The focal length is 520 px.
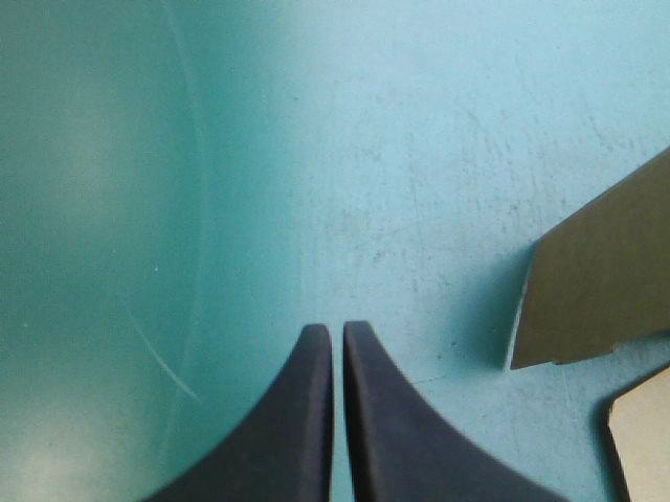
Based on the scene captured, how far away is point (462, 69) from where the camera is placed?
0.44m

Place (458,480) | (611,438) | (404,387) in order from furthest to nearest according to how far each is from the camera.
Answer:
(611,438)
(404,387)
(458,480)

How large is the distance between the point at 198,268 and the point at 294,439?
0.30 m

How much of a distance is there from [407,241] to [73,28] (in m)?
0.31

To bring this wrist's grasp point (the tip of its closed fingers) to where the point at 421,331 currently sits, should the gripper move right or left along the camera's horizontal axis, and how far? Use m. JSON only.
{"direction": "right", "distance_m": 0.062}

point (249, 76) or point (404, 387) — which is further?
point (249, 76)

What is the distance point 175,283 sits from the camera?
1.169 feet

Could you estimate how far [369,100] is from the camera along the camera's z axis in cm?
42.2

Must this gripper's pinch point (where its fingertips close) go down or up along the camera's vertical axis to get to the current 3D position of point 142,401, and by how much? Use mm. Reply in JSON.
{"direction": "down", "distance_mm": 81}

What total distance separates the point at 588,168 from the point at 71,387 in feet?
1.33

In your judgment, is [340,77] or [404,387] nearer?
[404,387]

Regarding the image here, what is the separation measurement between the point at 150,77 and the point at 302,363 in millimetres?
370

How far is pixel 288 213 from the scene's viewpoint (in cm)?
38.2

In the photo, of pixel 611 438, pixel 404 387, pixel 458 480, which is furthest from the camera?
pixel 611 438

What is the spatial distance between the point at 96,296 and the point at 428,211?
242 millimetres

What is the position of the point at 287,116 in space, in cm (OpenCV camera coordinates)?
(-3.4, -8.5, 41.0)

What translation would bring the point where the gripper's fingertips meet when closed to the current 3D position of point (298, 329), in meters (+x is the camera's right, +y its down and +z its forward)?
(-0.023, 0.041, 0.235)

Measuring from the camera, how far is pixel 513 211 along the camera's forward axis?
399 mm

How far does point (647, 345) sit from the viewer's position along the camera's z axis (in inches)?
14.54

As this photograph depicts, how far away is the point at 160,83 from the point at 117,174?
3.27 inches

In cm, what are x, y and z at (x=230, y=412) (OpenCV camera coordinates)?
(-6.4, 12.1, 33.3)

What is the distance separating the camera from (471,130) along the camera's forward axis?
421mm

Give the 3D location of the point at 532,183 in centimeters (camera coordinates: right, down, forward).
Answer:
(15.9, -3.2, 40.9)

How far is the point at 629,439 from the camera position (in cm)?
33.8

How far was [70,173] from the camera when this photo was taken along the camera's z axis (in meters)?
0.38

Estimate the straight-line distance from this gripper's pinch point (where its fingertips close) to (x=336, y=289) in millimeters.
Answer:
247

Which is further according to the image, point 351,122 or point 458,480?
point 351,122
